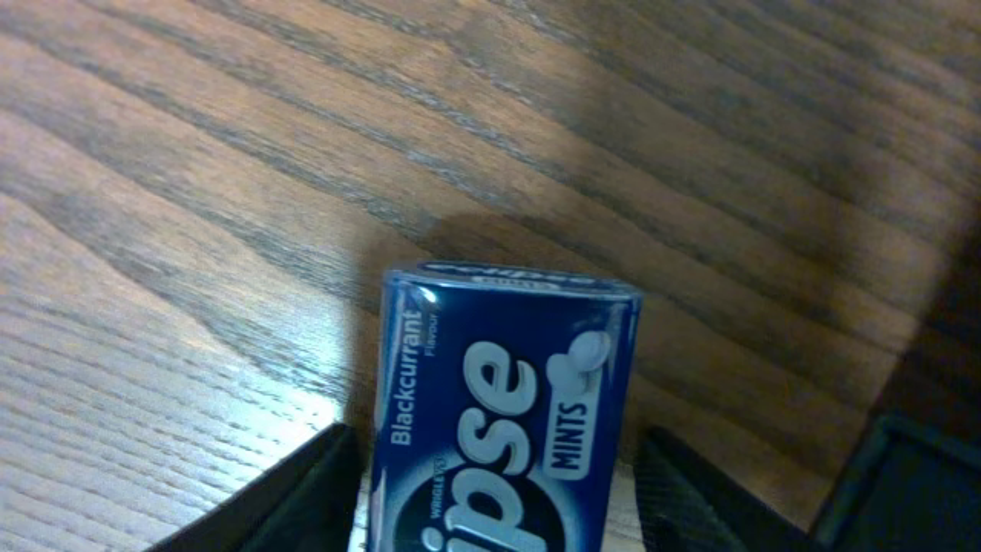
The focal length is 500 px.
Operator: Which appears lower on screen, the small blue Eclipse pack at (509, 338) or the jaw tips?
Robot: the jaw tips
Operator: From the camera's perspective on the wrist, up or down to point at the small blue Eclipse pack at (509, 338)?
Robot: up
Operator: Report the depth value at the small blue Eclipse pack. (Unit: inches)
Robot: 2.8
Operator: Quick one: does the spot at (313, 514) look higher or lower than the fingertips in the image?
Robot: lower
